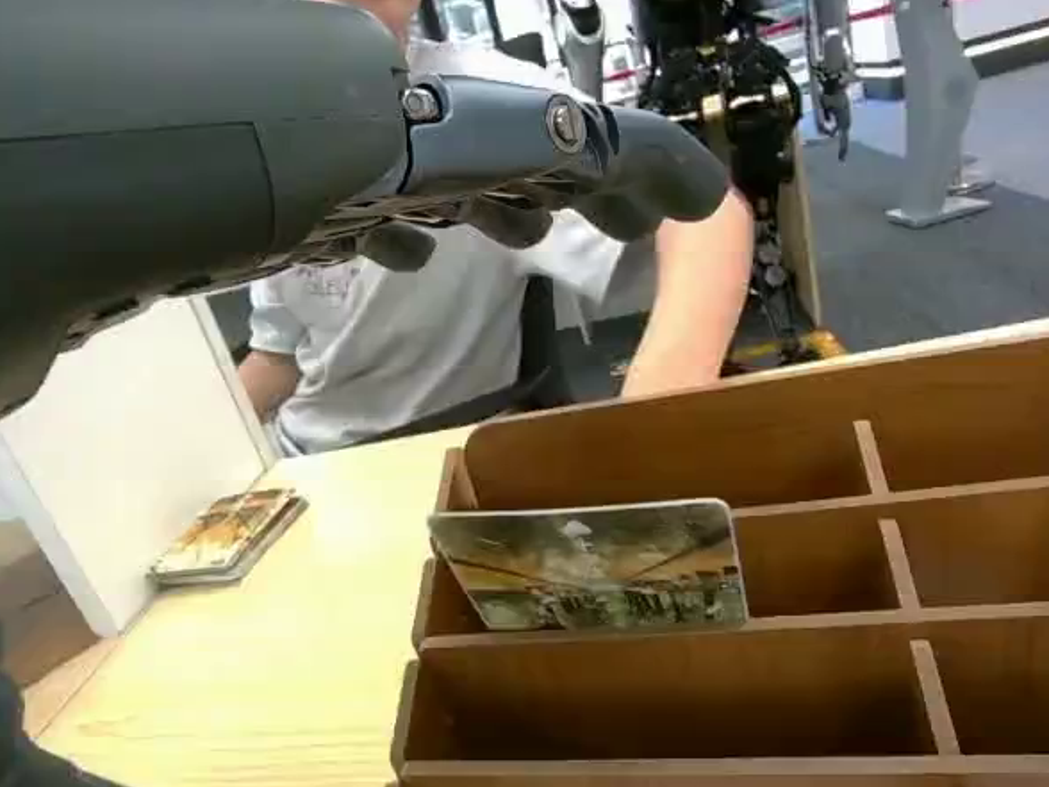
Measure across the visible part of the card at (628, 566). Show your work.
Actual span ≈ 5.1 cm
Edge pixels: (456, 574), (739, 561)
Span in pixels = √((739 - 456)² + (574 - 561)²) = 283 px
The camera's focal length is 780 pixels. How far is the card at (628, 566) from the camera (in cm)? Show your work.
Distance = focal length × actual span / span in pixels = 780 × 5.1 / 283 = 14.1 cm
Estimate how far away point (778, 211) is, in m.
1.76
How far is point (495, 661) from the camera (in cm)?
15.5
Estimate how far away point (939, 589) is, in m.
0.16
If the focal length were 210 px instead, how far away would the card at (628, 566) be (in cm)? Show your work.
Distance = focal length × actual span / span in pixels = 210 × 5.1 / 283 = 3.8 cm
